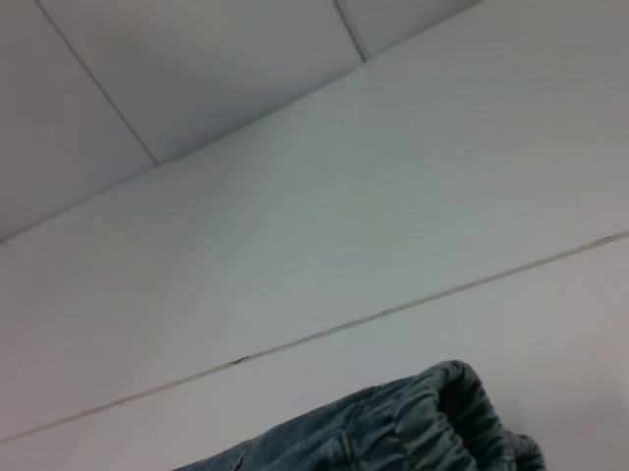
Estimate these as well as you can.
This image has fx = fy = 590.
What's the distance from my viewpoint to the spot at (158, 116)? Close to 987 millimetres.
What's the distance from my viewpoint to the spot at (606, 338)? Close to 289 millimetres.
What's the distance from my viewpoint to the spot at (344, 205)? Close to 554 millimetres.
